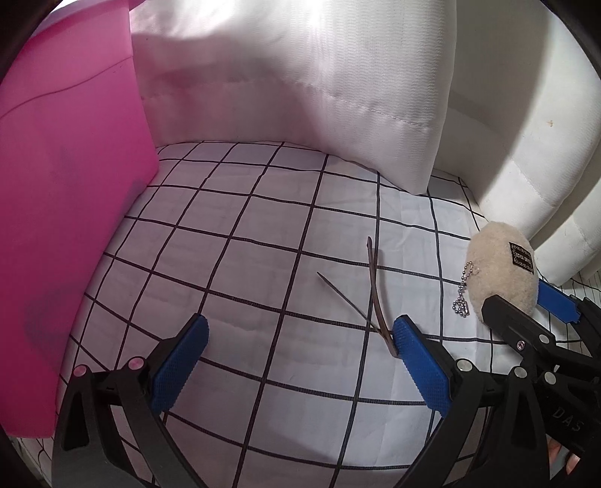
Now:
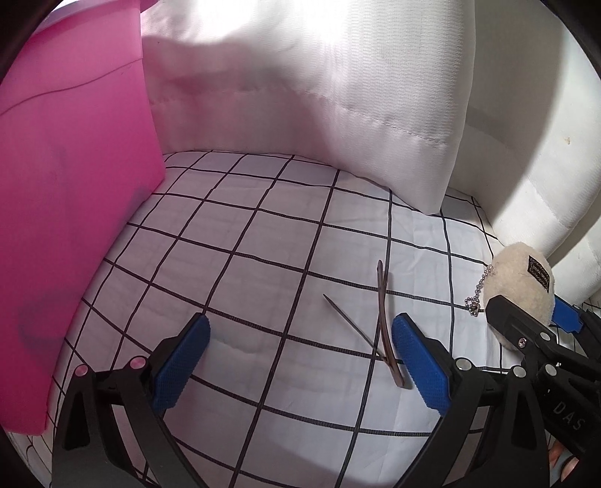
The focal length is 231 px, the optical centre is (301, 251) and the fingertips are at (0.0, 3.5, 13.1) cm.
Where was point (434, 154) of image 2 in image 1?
[418, 137]
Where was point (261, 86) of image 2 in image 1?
[249, 77]
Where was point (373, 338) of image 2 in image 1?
[367, 311]
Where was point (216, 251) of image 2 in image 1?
[214, 236]
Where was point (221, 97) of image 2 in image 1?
[210, 90]
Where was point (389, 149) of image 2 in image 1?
[375, 134]
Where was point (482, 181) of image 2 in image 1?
[467, 162]
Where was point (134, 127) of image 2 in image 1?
[128, 123]
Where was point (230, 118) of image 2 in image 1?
[220, 110]
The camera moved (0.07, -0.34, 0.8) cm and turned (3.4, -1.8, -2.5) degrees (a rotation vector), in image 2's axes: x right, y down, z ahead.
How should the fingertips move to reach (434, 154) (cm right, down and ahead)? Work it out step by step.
Match in image 1: (418, 137)
Lens distortion: too large to triangulate
Depth by eye ≈ 11.6 cm
Right of the camera ≈ 8.1 cm
Down from the camera ≈ -5.9 cm
Offset = (right, down, depth) - fingertips = (8.1, -5.9, 11.6) - (0.0, 3.5, 13.1) = (8.1, -9.4, -1.5) cm
Between the fingers? no
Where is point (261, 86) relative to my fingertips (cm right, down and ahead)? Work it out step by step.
Match in image 1: (249, 77)
Lens distortion: too large to triangulate
Depth by eye ≈ 16.1 cm
Right of the camera ≈ -3.5 cm
Down from the camera ≈ -14.3 cm
Offset = (right, down, depth) - fingertips = (-3.5, -14.3, 16.1) - (0.0, 3.5, 13.1) = (-3.5, -17.8, 3.0) cm
Between the fingers? no
